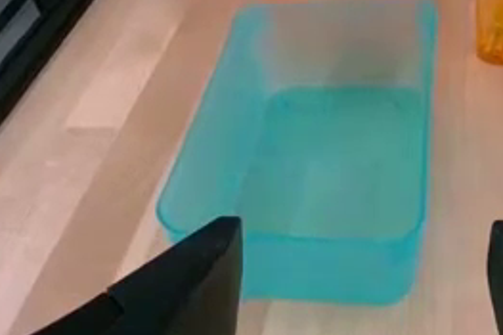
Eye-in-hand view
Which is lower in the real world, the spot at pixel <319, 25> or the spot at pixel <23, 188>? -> The spot at pixel <23, 188>.
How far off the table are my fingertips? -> 7.7 inches.
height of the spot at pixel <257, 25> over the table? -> 2.2 inches.
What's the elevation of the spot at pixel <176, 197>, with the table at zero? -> 2.1 inches.
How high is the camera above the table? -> 11.4 inches.
